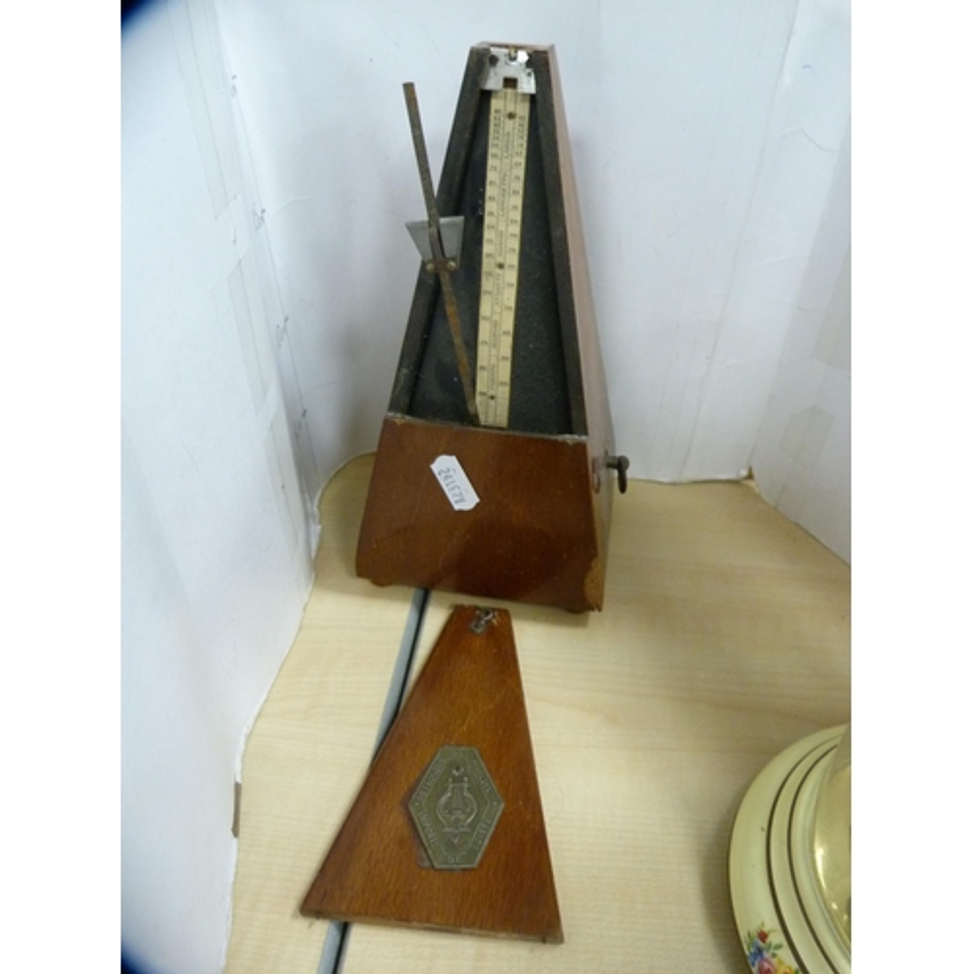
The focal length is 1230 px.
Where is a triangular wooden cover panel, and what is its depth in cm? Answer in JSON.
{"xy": [384, 821], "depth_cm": 47.5}
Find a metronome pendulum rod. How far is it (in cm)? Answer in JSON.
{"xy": [439, 254], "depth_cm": 46.4}
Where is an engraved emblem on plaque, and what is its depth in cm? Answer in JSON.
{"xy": [456, 809], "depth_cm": 47.7}
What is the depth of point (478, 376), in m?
0.499
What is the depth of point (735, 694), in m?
0.526
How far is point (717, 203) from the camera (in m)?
0.540
